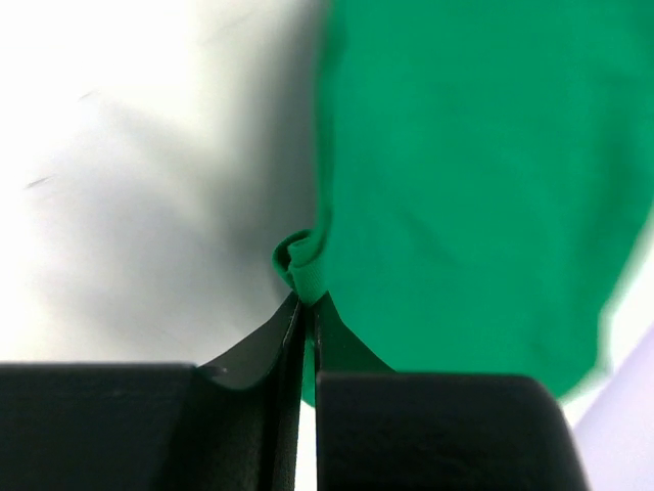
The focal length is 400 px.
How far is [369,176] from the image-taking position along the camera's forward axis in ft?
0.75

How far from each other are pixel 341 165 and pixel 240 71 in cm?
7.2

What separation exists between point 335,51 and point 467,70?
76 millimetres

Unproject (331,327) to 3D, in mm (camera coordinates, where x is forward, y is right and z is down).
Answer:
(103, 2, 21)

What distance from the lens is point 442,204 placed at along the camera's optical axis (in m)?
0.25

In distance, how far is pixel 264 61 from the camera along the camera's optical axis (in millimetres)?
204

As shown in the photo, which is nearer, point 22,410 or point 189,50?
point 22,410

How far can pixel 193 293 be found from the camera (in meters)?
0.23

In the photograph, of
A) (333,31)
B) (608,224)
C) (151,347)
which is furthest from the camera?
(608,224)

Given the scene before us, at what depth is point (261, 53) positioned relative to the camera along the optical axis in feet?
0.66

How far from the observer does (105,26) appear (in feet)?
0.54

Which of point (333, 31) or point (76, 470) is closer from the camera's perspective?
point (76, 470)

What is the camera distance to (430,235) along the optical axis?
25.2 centimetres

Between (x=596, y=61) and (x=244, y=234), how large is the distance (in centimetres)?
24.3

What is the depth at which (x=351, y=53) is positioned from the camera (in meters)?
0.21

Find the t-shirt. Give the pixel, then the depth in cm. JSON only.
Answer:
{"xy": [301, 268], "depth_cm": 13.0}

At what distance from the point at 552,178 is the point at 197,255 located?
0.775 feet

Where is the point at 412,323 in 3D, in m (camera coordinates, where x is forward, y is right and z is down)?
(0.274, 0.060, 0.052)
